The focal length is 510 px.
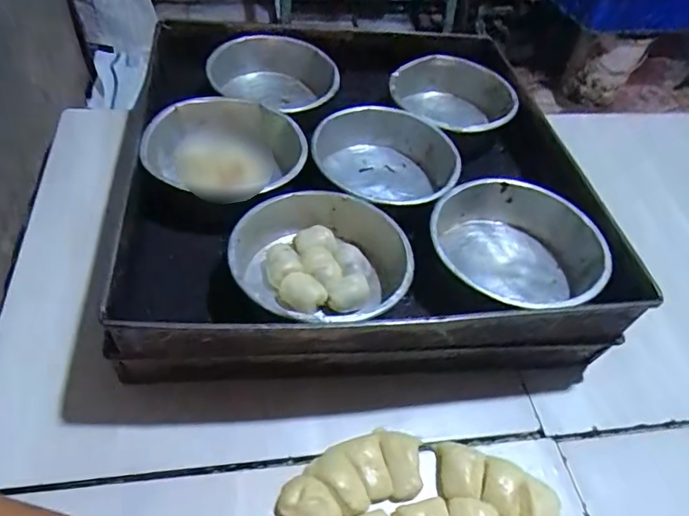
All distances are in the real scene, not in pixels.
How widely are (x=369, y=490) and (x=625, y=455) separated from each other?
0.25m

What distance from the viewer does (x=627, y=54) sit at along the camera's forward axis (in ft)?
7.71

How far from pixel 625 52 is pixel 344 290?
2475mm

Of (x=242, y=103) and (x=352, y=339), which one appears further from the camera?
(x=242, y=103)

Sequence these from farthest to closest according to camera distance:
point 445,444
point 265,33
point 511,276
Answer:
point 265,33, point 511,276, point 445,444

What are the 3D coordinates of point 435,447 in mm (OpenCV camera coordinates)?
(79, 165, 447)

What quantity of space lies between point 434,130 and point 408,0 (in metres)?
2.34

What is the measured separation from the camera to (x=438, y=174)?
24.25 inches

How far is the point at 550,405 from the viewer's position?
48.8 cm

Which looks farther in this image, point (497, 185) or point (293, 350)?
point (497, 185)

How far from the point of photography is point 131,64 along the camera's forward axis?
173.7 cm

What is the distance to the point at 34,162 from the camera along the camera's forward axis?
1170 millimetres

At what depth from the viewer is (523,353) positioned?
47.2cm

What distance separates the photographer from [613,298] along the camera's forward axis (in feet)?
1.43

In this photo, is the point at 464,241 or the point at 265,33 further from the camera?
the point at 265,33

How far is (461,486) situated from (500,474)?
35 millimetres

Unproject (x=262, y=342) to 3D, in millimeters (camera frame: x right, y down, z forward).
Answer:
(-64, 66, 392)

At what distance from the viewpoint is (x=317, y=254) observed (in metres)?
0.46

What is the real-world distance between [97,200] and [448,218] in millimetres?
396

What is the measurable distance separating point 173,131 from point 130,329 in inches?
10.48

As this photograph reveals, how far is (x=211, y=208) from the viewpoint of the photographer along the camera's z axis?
480mm

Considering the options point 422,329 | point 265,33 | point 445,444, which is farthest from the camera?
point 265,33

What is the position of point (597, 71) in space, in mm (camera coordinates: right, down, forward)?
(1179, -876, 2426)
